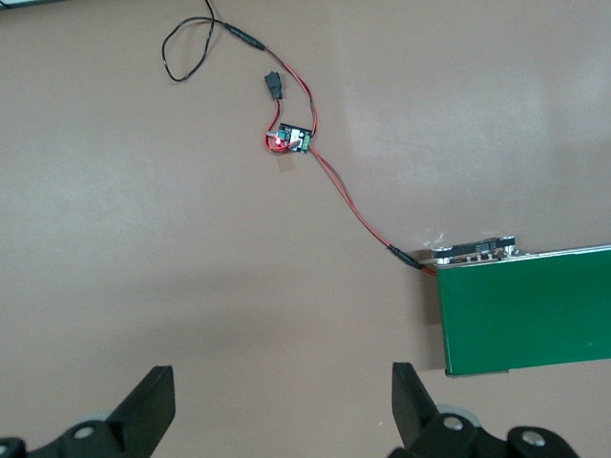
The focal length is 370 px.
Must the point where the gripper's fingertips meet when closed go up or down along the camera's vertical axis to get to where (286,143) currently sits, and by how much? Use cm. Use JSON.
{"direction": "up", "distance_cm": 19.6}

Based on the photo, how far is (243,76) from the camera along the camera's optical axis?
556 mm

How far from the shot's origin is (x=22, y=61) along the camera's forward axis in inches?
22.37

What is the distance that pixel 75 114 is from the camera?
1.875ft

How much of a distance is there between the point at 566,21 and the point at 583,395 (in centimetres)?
56.0

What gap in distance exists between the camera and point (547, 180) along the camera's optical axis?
546 millimetres

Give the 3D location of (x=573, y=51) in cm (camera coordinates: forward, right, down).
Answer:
(53.0, 38.2, -26.3)

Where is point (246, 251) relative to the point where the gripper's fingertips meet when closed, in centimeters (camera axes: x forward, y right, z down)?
(41.2, -8.6, -3.4)

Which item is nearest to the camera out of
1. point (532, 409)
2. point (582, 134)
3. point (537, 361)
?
point (537, 361)

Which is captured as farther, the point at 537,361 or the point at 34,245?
the point at 34,245

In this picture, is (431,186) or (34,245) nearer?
(431,186)

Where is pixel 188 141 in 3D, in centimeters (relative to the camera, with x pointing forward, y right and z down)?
(56.7, -18.5, -14.1)

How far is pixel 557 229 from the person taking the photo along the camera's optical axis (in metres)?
0.551

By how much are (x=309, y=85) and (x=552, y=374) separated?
1.903 feet

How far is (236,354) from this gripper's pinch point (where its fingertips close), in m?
0.457

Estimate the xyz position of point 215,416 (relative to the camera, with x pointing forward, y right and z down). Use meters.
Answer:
(0.600, -0.152, 0.299)

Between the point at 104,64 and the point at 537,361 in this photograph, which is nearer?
the point at 537,361

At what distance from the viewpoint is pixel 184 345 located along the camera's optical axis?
23.33 inches

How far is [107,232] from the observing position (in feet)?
1.917

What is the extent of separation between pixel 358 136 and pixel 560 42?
0.319 metres

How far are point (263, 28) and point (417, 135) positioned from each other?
11.00 inches

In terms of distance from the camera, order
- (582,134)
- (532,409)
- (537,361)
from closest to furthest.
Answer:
(537,361) < (582,134) < (532,409)

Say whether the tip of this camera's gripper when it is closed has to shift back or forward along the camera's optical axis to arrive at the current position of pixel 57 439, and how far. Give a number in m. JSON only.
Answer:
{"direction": "back", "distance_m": 0.064}

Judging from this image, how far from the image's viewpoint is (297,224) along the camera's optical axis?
0.569 m

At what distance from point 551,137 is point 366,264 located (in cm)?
33.1

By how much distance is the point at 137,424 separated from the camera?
118mm

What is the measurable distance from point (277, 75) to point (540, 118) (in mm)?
393
